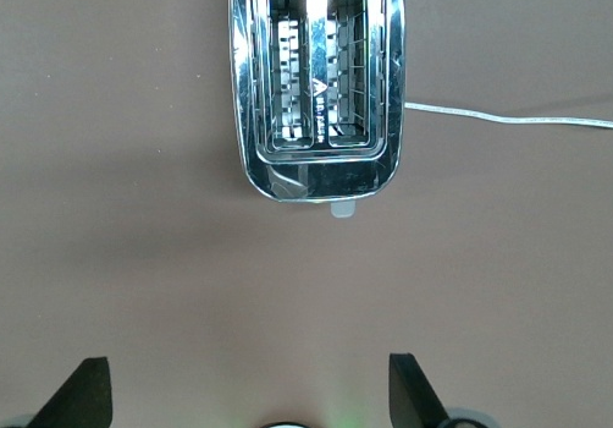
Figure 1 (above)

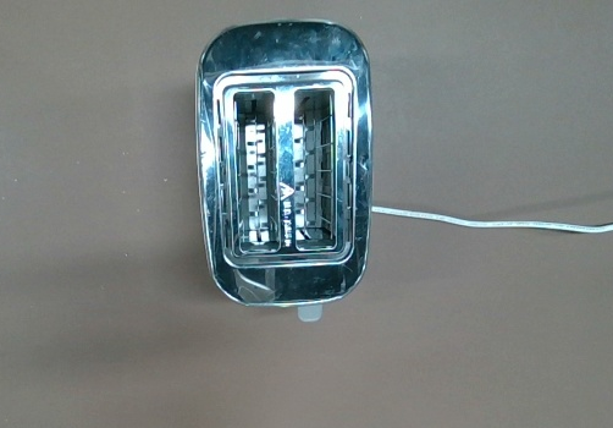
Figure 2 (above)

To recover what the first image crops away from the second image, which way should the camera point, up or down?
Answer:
up
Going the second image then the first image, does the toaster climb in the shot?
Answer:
yes
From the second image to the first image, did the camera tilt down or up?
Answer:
down
